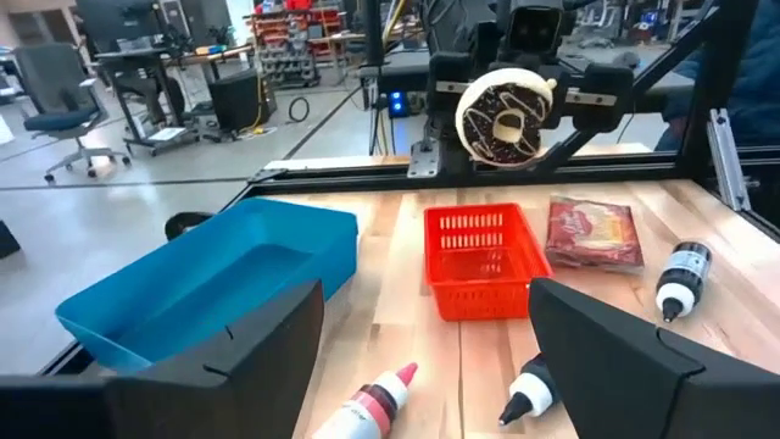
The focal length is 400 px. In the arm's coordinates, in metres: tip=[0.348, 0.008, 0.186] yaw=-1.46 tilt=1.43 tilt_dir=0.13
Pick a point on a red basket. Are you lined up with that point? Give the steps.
Red basket: at (485, 257)
Where the gripper would land, going straight down: below the picture
Offset right in the picture ≈ 0.079 m
Offset up in the picture ≈ 0.316 m
Picture right, in the arm's axes = (cos(yaw), sin(yaw)) = (cos(-1.46), sin(-1.46)) = (0.111, -0.994)
Picture up, in the arm's axes = (-sin(yaw), cos(yaw)) = (0.994, 0.111)
Move = offset right × picture right + offset up × picture up = 0.079 × (0.111, -0.994) + 0.316 × (0.994, 0.111) = (0.323, -0.043) m
New position = tip + move = (0.348, 0.008) + (0.323, -0.043) = (0.671, -0.035) m
Length of the move = √(0.323² + (-0.043)²) = 0.326 m
Lined up (within 0.02 m)? 0.326 ≥ 0.02, so no
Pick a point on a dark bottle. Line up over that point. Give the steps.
Dark bottle: at (680, 282)
Where the gripper would land, going straight down: below the picture
Offset right in the picture ≈ 0.236 m
Offset up in the picture ≈ 0.205 m
Picture right, in the arm's axes = (cos(yaw), sin(yaw)) = (cos(-1.46), sin(-1.46)) = (0.111, -0.994)
Picture up, in the arm's axes = (-sin(yaw), cos(yaw)) = (0.994, 0.111)
Move = offset right × picture right + offset up × picture up = 0.236 × (0.111, -0.994) + 0.205 × (0.994, 0.111) = (0.230, -0.212) m
New position = tip + move = (0.348, 0.008) + (0.230, -0.212) = (0.578, -0.204) m
Length of the move = √(0.230² + (-0.212)²) = 0.313 m
Lined up already (within 0.02 m)? 0.313 ≥ 0.02, so no
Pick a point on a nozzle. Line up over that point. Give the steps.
Nozzle: at (518, 407)
Where the gripper would land, going straight down: below the picture
Offset right in the picture ≈ 0.059 m
Offset up in the picture ≈ 0.099 m
Picture right, in the arm's axes = (cos(yaw), sin(yaw)) = (cos(-1.46), sin(-1.46)) = (0.111, -0.994)
Picture up, in the arm's axes = (-sin(yaw), cos(yaw)) = (0.994, 0.111)
Move = offset right × picture right + offset up × picture up = 0.059 × (0.111, -0.994) + 0.099 × (0.994, 0.111) = (0.105, -0.048) m
New position = tip + move = (0.348, 0.008) + (0.105, -0.048) = (0.453, -0.040) m
Length of the move = √(0.105² + (-0.048)²) = 0.115 m
Lined up already (within 0.02 m)? 0.115 ≥ 0.02, so no
